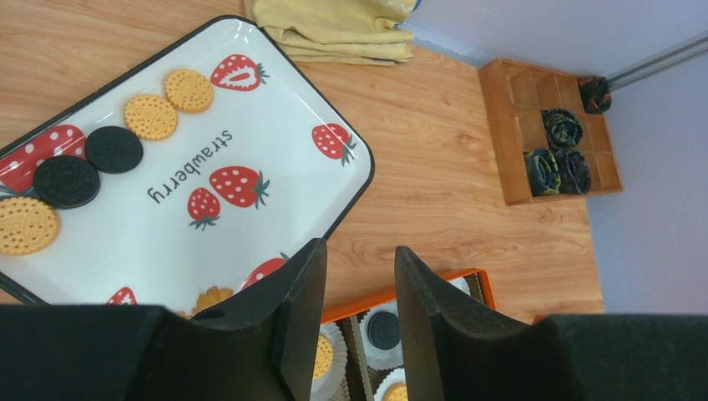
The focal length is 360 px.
Fingertips to the cookie near (x=27, y=216): how far? A rough figure will do.
31 cm.
Fingertips to the strawberry-printed tray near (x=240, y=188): how far? A rough figure will do.
29 cm.
